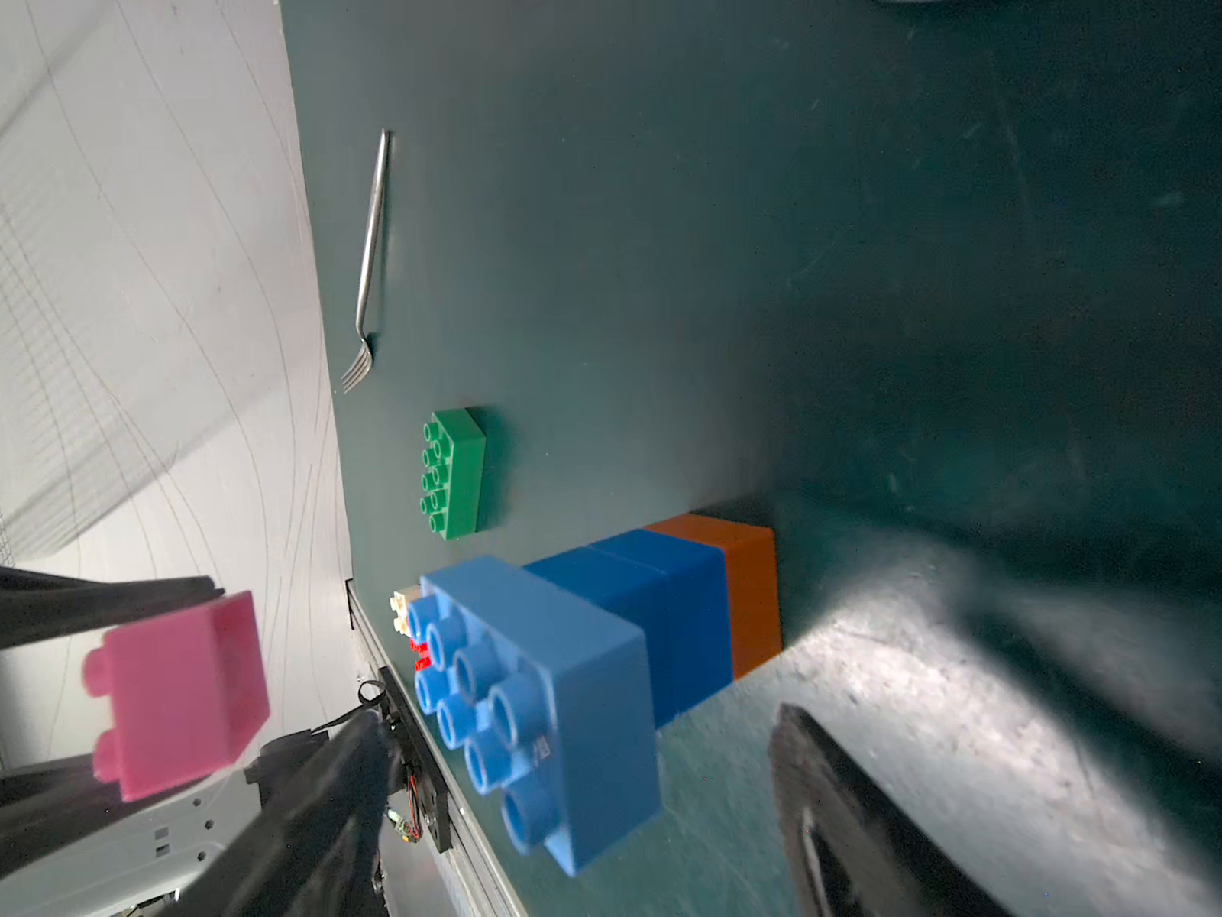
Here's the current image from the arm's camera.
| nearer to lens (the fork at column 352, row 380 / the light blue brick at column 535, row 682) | light blue brick |
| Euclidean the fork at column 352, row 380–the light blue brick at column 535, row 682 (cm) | 52.1 |
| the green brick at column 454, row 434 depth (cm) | 27.6 |
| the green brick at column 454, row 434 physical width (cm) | 3.3 |
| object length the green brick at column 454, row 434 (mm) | 69 |
